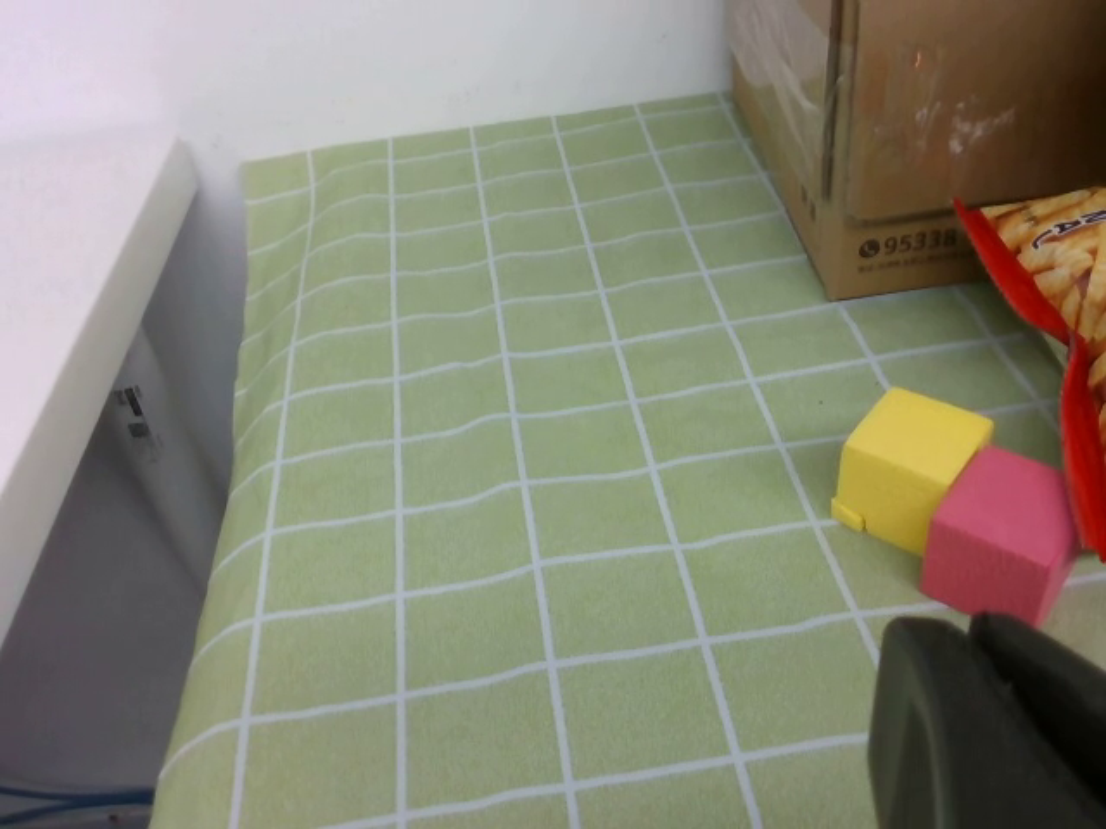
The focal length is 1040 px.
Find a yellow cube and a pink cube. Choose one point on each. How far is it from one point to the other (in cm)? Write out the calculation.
Yellow cube: pixel (909, 465), depth ≈ 33.4 cm
Pink cube: pixel (997, 534), depth ≈ 30.9 cm
Difference across the image ≈ 2.6 cm
Depth difference = 33.4 − 30.9 = 2.5 cm
Total distance = √(difference across the image² + depth difference²) = √(2.6² + 2.5²) = 3.6 cm
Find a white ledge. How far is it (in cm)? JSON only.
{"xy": [71, 311], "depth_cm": 49.0}
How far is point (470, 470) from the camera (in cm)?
41.0
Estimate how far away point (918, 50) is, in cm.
37.9
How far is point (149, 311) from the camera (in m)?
0.717
